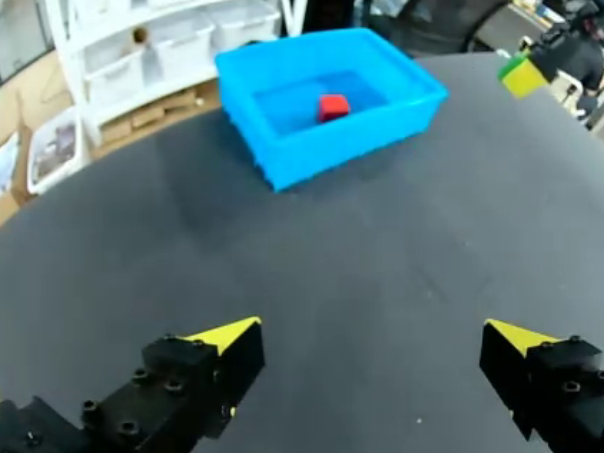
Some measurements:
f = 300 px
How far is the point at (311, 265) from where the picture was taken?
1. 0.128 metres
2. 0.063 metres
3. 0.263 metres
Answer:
3
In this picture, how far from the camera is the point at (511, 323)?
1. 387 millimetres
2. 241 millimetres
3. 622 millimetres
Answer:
2
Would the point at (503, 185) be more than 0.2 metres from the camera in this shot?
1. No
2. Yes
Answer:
2
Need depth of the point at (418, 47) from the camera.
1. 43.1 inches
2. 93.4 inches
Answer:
1
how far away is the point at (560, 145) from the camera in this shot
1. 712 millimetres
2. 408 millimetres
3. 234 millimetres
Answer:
2
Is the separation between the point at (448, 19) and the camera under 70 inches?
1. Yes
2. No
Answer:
1
